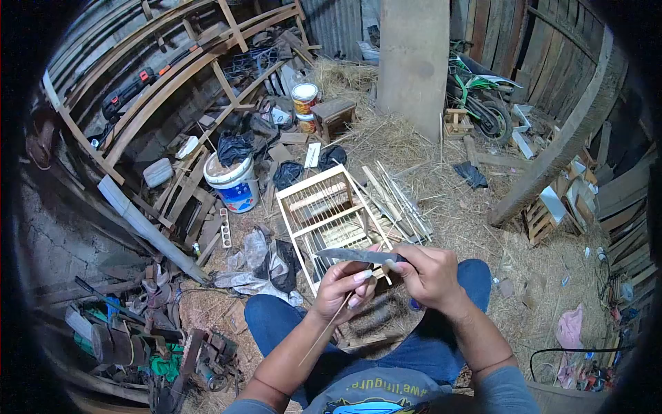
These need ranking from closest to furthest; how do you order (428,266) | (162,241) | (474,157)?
1. (428,266)
2. (162,241)
3. (474,157)

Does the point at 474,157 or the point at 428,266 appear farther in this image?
the point at 474,157

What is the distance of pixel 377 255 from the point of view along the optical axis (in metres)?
0.292

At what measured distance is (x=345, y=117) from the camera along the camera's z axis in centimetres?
146.1

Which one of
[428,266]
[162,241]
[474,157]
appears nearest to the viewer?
[428,266]

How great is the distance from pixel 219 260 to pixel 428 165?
1.440 metres

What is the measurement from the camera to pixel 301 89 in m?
1.318

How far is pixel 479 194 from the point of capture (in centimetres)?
109.9

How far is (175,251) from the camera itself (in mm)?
850

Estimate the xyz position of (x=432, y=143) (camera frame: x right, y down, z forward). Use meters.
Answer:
(0.675, -0.498, 1.372)

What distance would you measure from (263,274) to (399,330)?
719 mm

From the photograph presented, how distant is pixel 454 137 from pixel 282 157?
50.60 inches

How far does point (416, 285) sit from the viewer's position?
0.901 ft

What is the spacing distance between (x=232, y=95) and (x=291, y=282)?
1.227 metres

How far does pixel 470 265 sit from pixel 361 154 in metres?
1.057

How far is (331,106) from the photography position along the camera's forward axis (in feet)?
4.227

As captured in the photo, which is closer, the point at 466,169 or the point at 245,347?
the point at 245,347

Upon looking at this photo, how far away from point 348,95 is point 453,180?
1119 millimetres

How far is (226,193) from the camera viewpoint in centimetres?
113.0

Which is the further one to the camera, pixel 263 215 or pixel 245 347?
pixel 263 215

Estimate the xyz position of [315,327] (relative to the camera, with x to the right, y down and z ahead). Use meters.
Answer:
(-0.039, 0.191, 0.318)

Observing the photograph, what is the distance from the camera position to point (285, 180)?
4.284ft

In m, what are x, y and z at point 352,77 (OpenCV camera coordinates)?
(0.118, -1.225, 1.633)
